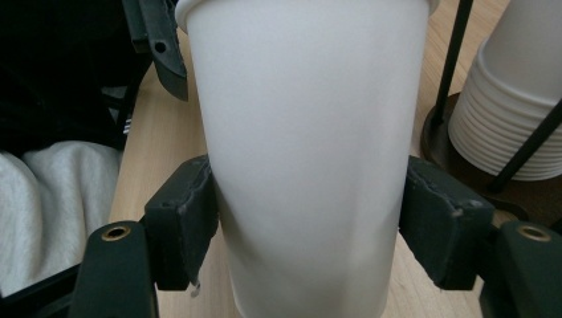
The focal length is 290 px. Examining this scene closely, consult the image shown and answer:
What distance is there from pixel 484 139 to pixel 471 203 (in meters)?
0.139

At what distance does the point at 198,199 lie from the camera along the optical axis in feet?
0.239

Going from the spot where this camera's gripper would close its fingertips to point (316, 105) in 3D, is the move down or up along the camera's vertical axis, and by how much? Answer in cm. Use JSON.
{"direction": "up", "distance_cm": 1.8}

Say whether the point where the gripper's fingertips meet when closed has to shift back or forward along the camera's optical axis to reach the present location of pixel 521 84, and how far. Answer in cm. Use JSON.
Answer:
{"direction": "forward", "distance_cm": 2.9}

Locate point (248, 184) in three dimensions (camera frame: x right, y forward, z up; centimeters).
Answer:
(-0.8, 7.2, -0.6)

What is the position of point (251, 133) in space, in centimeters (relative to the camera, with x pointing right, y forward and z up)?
(-0.7, 6.5, 0.6)

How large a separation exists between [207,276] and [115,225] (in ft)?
0.470

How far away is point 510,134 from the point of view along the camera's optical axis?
0.159 m

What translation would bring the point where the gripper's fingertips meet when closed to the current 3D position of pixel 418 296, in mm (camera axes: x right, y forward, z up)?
(70, 52, -72)

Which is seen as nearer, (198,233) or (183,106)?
(198,233)

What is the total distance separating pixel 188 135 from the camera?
0.913 ft

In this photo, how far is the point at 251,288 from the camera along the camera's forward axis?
88 mm

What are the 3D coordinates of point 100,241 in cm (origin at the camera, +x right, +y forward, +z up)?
(-3.8, 6.1, -1.8)

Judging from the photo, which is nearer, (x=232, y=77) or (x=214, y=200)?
(x=232, y=77)

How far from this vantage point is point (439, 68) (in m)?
0.273

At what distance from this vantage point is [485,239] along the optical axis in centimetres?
6.5

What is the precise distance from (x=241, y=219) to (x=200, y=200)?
1.2 cm

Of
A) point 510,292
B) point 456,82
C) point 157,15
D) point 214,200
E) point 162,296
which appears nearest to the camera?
point 510,292

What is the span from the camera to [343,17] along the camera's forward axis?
54 mm

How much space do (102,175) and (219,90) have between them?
256mm

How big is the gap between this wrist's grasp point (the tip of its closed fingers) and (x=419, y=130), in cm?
16.3

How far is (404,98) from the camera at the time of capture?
66mm

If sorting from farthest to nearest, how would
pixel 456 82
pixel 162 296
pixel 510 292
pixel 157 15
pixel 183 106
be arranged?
pixel 183 106, pixel 456 82, pixel 162 296, pixel 157 15, pixel 510 292

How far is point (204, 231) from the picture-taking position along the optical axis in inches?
3.07

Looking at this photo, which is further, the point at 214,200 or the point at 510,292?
the point at 214,200
